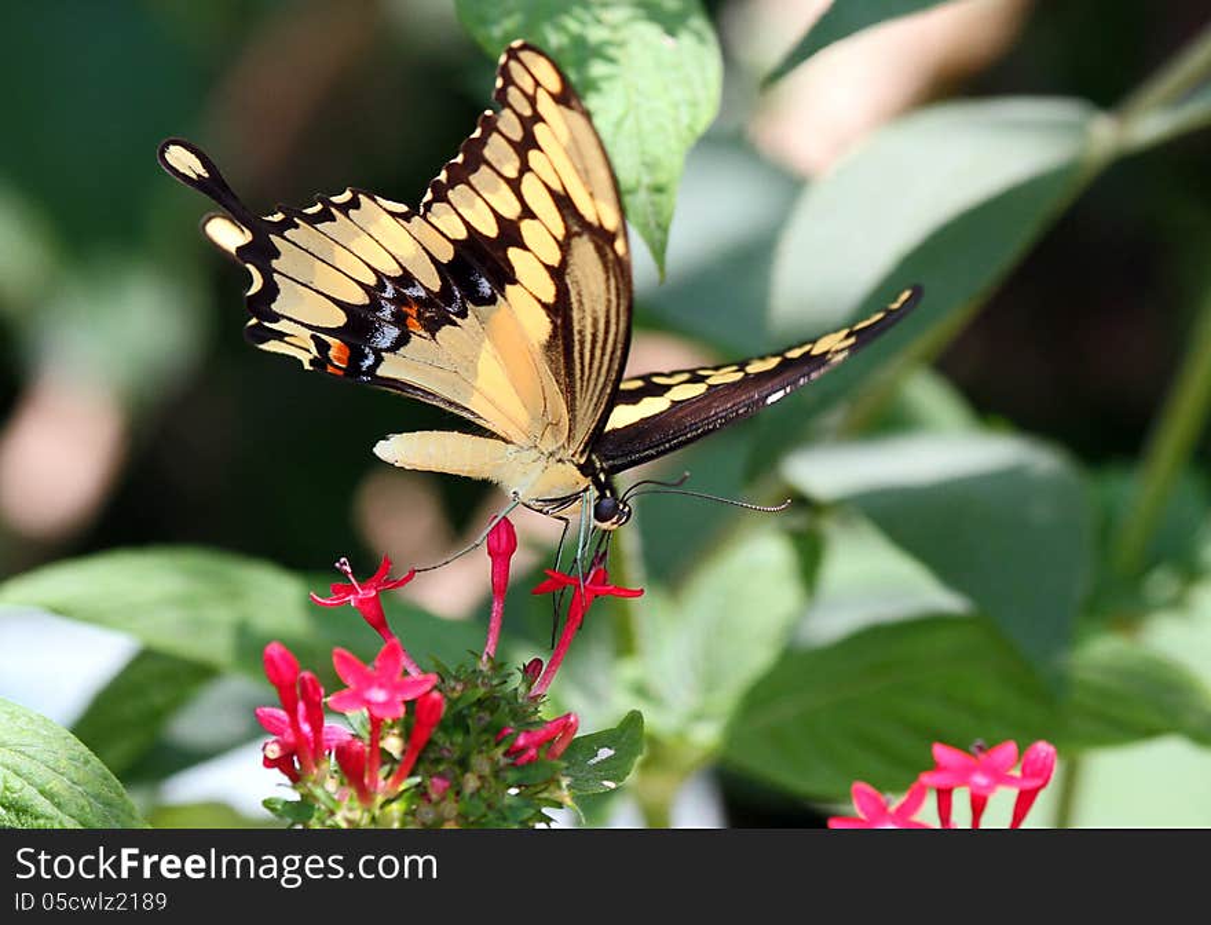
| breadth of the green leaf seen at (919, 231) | 3.2 centimeters |
